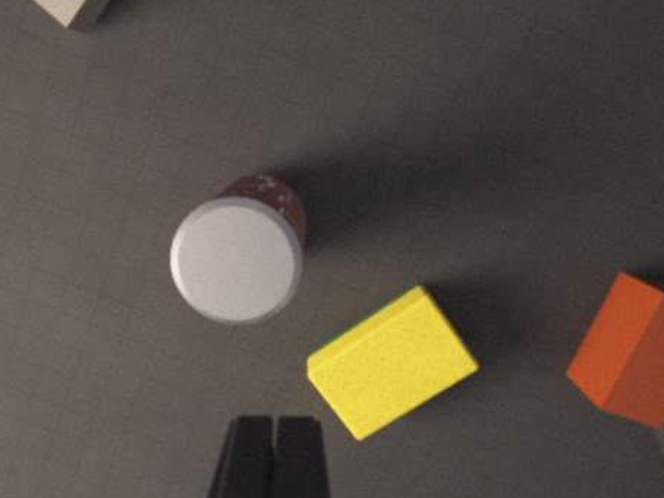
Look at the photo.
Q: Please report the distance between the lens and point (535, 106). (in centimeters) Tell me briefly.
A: Depth: 38.4 cm.
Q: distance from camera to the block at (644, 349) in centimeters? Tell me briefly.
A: Maybe 36.7 cm.
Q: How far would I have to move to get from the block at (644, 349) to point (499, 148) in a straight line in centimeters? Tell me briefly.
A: That's roughly 15.6 cm.
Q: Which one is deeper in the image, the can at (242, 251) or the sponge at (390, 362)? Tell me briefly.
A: Farther: the sponge
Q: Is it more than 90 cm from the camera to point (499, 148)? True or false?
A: false
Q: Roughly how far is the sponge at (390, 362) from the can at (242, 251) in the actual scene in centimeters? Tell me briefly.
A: 15.8 cm or so.
